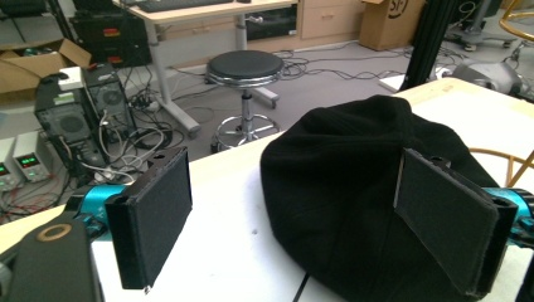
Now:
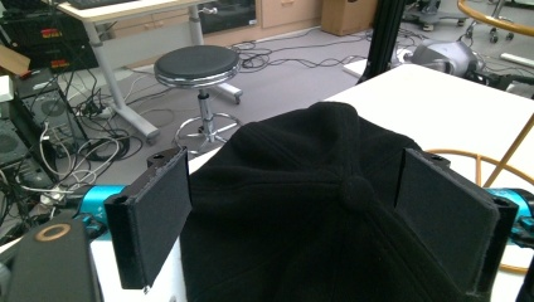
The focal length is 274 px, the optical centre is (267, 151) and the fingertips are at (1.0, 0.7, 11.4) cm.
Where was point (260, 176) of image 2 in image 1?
[335, 139]
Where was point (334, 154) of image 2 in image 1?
[394, 126]
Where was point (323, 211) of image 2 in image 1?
[386, 161]
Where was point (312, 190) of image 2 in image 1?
[379, 146]
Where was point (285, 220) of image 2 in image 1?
[355, 169]
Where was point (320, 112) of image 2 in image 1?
[378, 101]
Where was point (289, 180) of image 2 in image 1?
[360, 140]
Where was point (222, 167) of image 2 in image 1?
[300, 136]
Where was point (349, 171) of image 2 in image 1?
[407, 136]
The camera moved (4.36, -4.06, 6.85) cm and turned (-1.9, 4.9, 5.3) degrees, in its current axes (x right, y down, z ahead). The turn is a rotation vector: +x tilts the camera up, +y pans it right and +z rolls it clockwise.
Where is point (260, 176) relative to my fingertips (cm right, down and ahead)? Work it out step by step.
In image 1: (335, 139)
Lens distortion: small
Corrected for the turn = (335, 139) rotated by (1.9, -4.9, -5.3) degrees = (309, 125)
Disparity in y = 125 - 176 = -51 px
Pixels from centre = 125 - 151 = -26 px
Depth = (focal length × move down - pixels from centre × move ahead) / disparity = (274 × (-4.06) - (-26) × 6.85) / (-51) = (-1112.44 - (-178.1)) / (-51) = -934.34 / (-51) = 18.3 cm
Right of the camera = (x - centre x) × depth / focal length = (260 - 267) × 18.3 / 274 = -0.5 cm
Down from the camera = (y - centre y) × depth / focal length = (176 - 151) × 18.3 / 274 = 1.7 cm
Offset = (right, down, depth) - fingertips = (-0.5, 1.7, 18.3) - (1.0, 0.7, 11.4) = (-1.5, 1.0, 6.9) cm
Between the fingers? no
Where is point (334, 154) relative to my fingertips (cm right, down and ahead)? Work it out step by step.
In image 1: (394, 126)
Lens distortion: small
Corrected for the turn = (394, 126) rotated by (1.9, -4.9, -5.3) degrees = (364, 108)
Disparity in y = 108 - 154 = -46 px
Pixels from centre = 108 - 151 = -43 px
Depth = (focal length × move down - pixels from centre × move ahead) / disparity = (274 × (-4.06) - (-43) × 6.85) / (-46) = (-1112.44 - (-294.55)) / (-46) = -817.89 / (-46) = 17.8 cm
Right of the camera = (x - centre x) × depth / focal length = (334 - 267) × 17.8 / 274 = 4.4 cm
Down from the camera = (y - centre y) × depth / focal length = (154 - 151) × 17.8 / 274 = 0.2 cm
Offset = (right, down, depth) - fingertips = (4.4, 0.2, 17.8) - (1.0, 0.7, 11.4) = (3.4, -0.5, 6.4) cm
Between the fingers? no
